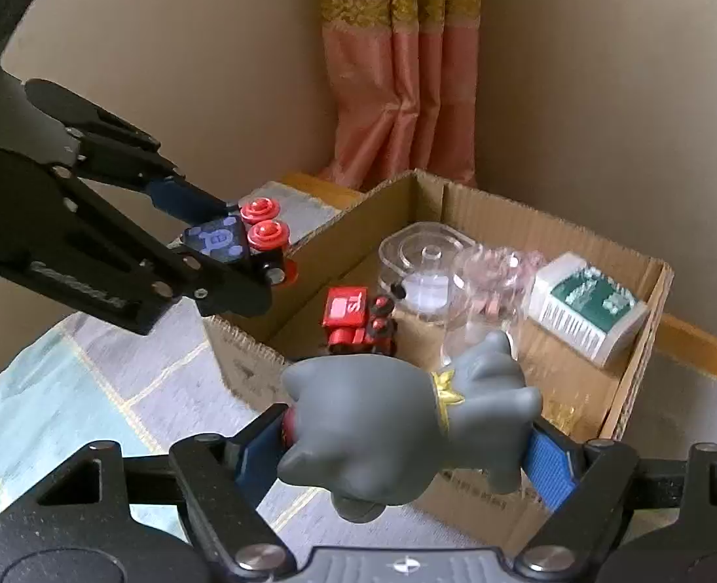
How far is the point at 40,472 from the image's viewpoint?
0.289 m

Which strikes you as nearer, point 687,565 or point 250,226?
point 687,565

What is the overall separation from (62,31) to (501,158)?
85.7cm

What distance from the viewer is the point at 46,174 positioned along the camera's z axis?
144 millimetres

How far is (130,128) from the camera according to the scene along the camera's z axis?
221 millimetres

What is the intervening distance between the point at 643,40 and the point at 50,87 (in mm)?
845

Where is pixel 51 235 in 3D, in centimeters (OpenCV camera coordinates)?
(-9.6, -1.8, 12.9)

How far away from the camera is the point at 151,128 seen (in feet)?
2.027

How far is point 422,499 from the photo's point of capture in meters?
0.257

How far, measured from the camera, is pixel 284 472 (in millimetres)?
115

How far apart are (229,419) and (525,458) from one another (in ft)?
0.842

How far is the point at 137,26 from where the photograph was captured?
525 millimetres

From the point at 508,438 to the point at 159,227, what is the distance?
69.2 centimetres

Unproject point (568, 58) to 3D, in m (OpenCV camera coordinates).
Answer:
(0.376, -0.435, 0.767)

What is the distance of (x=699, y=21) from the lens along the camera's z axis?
0.555m

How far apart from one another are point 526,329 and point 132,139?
308mm

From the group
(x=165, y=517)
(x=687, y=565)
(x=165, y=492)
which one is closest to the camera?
(x=687, y=565)

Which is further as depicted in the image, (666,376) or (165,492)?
(666,376)

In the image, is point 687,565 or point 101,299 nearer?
point 687,565

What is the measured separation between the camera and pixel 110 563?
0.167 ft

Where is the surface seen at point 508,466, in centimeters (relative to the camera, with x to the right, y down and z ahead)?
(3.9, 4.7, 11.9)

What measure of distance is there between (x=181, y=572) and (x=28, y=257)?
4.49 inches

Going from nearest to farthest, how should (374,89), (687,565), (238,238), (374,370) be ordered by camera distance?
(687,565) → (374,370) → (238,238) → (374,89)
